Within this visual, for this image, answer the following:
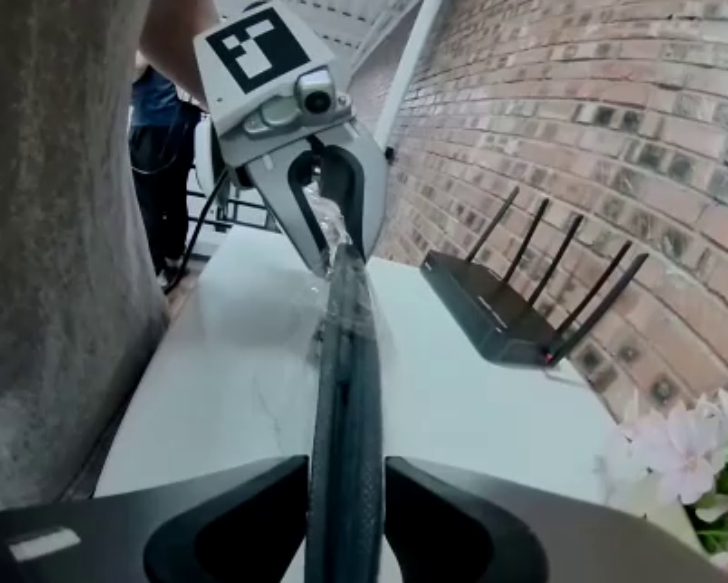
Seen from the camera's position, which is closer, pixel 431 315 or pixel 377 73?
pixel 431 315

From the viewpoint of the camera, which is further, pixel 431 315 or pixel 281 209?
pixel 431 315

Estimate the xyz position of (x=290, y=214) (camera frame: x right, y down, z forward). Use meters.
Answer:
(-0.051, -0.055, 0.185)

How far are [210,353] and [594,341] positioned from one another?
57.1 cm

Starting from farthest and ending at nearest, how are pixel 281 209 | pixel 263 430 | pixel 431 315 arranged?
1. pixel 431 315
2. pixel 281 209
3. pixel 263 430

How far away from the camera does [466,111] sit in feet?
3.112

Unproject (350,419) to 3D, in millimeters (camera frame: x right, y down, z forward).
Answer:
(-5, 51, 101)

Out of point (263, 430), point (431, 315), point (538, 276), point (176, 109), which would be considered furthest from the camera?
point (176, 109)

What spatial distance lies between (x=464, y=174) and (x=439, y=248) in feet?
0.896

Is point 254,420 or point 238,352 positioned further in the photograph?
point 238,352

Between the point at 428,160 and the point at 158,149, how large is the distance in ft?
3.776

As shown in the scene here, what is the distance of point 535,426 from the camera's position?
25.7 cm

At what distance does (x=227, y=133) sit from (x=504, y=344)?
0.360 meters

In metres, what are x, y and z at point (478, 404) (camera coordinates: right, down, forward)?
(0.122, 0.115, 0.259)

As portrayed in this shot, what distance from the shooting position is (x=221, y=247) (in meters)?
0.357

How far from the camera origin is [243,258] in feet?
1.150

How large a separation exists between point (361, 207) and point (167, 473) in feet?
0.705

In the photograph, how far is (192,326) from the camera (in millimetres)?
218

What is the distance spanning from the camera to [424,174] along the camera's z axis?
1.191 m

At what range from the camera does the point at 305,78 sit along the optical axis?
0.157 m

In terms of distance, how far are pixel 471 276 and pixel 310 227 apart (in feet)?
1.187

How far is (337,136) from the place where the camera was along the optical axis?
19.1cm

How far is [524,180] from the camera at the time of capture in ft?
2.098
